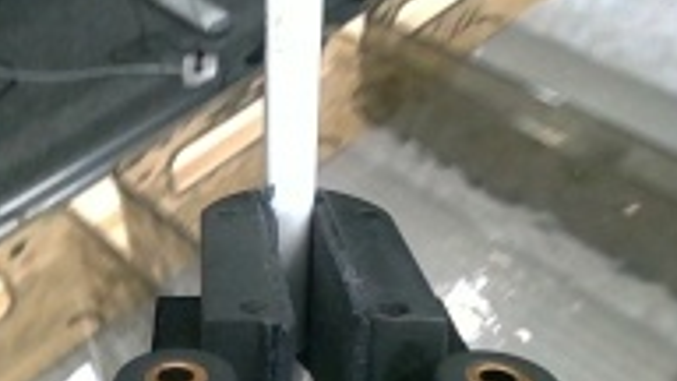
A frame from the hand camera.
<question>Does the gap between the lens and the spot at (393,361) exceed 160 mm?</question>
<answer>nope</answer>
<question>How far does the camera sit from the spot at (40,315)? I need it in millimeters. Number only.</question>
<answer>333</answer>
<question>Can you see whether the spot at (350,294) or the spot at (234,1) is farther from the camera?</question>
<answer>spot at (234,1)</answer>
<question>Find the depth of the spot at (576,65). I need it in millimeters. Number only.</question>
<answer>525</answer>
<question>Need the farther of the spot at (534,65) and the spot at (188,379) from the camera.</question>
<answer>spot at (534,65)</answer>
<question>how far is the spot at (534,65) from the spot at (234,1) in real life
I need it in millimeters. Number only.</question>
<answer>1420</answer>
